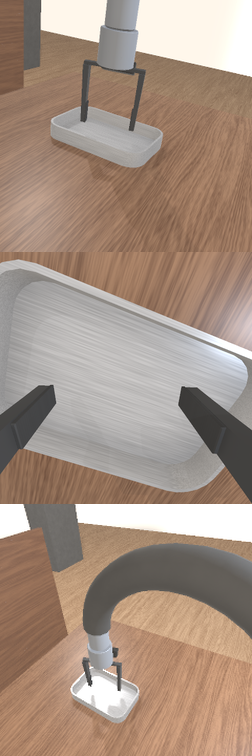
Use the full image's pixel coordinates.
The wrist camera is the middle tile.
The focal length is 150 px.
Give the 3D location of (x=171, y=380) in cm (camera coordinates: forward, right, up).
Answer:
(12.1, 3.5, -0.2)

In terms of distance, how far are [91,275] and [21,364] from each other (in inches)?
3.29

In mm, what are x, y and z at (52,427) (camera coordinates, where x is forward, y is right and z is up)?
(133, -69, -46)

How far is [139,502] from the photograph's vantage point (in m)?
0.180

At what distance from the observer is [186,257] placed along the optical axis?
3.77 inches

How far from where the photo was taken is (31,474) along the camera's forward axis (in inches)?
6.24

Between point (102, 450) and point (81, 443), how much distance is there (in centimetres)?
2.0

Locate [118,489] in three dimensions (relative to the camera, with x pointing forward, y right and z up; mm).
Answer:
(171, -10, -128)

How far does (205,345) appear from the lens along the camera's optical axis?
11.3cm

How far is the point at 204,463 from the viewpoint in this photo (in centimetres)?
13.7

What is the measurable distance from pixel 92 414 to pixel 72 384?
0.033 meters

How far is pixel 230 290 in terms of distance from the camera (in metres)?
0.104

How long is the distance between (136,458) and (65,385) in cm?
9.7

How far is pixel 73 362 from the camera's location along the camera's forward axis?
112 mm

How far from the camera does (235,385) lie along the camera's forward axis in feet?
0.411

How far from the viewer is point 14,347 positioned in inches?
4.17

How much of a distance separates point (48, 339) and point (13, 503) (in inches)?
8.50
